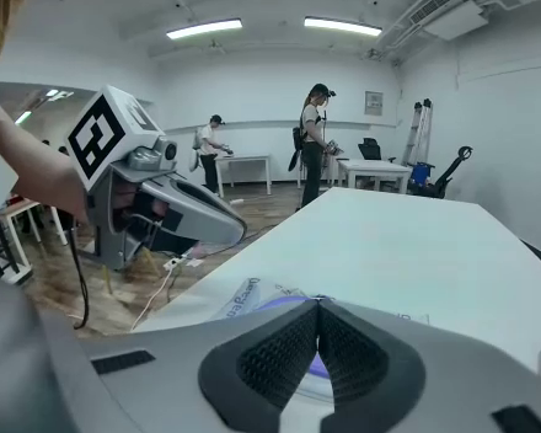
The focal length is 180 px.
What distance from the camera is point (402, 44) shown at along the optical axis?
225.6 centimetres

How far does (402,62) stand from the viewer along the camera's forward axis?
2810 millimetres

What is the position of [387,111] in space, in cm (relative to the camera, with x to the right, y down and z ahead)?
(270.6, -257.3, 346.3)

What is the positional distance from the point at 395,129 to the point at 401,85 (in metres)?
1.129

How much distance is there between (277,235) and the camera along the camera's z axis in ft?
1.329

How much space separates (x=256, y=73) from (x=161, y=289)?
4.260 m

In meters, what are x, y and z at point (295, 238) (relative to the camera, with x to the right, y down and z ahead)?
(0.052, 0.046, 0.389)

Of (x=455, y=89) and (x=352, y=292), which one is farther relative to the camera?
(x=455, y=89)

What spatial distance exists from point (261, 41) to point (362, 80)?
2.393 metres

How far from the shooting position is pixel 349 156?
13.249 feet

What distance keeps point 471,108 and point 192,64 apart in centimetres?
555.3

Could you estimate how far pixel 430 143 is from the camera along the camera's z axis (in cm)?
248.7

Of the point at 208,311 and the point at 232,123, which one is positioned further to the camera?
the point at 232,123

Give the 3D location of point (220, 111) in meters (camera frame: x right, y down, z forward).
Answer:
(-1.214, -2.331, 3.931)

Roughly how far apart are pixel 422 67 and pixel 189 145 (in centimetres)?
543.1

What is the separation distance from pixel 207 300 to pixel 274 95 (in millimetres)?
4405

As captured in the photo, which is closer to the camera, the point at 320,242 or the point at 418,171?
the point at 320,242

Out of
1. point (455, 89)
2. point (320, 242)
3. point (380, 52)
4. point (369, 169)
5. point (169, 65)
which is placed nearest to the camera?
point (320, 242)

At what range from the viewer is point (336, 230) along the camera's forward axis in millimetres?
405

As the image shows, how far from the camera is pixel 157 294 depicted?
1408 millimetres

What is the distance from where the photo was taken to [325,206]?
556 mm

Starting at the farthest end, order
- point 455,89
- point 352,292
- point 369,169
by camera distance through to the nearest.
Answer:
point 455,89 → point 369,169 → point 352,292

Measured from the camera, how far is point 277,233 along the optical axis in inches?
16.32
